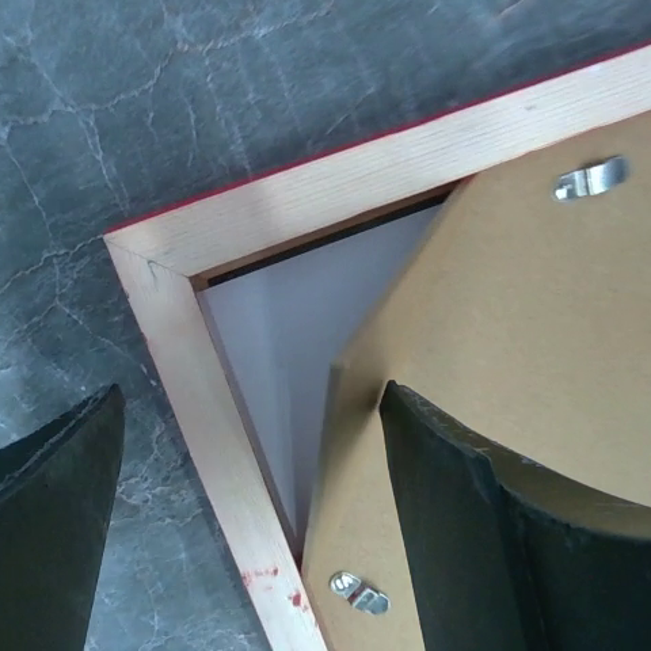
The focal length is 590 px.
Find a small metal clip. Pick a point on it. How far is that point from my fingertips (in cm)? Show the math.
Where the fingertips would meet: pixel (254, 400), depth ~ 14.9 cm
Small metal clip: pixel (593, 179), depth ~ 16.1 cm
Forward = object depth - fingertip depth = 16.1 - 14.9 = 1.2 cm
Right of the fingertips ~ 9.4 cm
Down from the fingertips ~ -5.9 cm
Straight-line distance = sqrt(forward**2 + right**2 + down**2) = sqrt(1.2**2 + 9.4**2 + (-5.9)**2) = 11.2 cm
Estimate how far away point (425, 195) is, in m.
0.153
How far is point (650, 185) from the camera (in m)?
0.166
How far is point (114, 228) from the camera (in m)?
0.135
